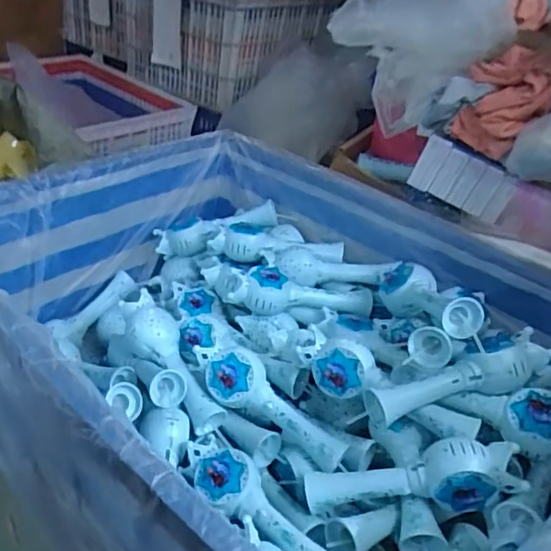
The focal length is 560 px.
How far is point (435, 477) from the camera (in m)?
0.605
